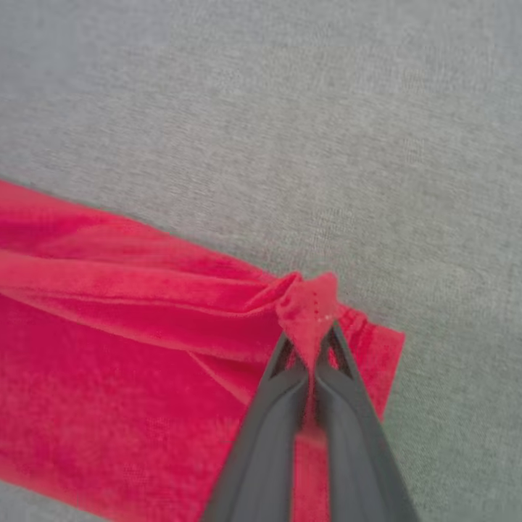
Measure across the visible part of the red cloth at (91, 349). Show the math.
True size ~ 12.2 cm
Edges: (48, 495), (130, 220)
Size in the image = sqrt((130 - 48)**2 + (495 - 220)**2) = 287 px
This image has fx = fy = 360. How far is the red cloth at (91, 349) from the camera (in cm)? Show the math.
Distance from the camera = focal length * true size / size in the image = 360 * 12.2 / 287 = 15.3 cm
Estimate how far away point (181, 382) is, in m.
0.154
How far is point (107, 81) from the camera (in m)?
0.193
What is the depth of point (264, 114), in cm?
18.9
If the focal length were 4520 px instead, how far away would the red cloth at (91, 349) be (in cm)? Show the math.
Distance from the camera = focal length * true size / size in the image = 4520 * 12.2 / 287 = 192.1 cm
